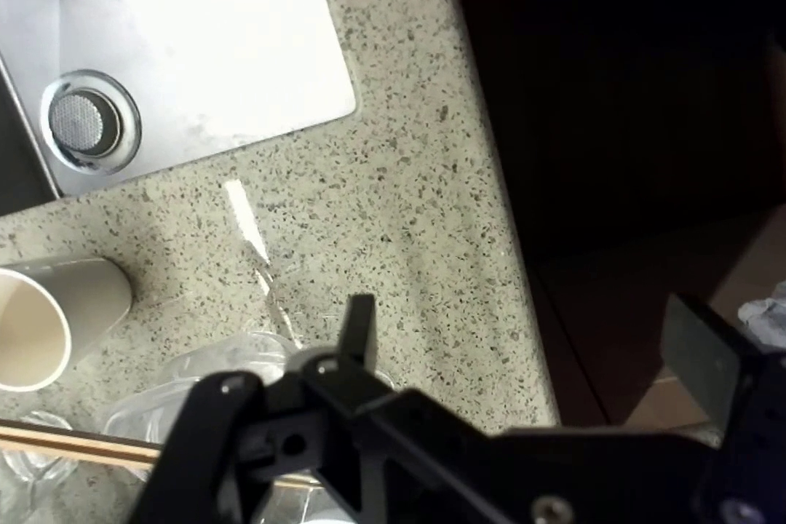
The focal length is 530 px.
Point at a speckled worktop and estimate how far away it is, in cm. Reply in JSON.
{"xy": [421, 219], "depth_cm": 41.8}
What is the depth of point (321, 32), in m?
0.400
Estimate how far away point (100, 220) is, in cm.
43.6
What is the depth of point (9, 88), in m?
0.560
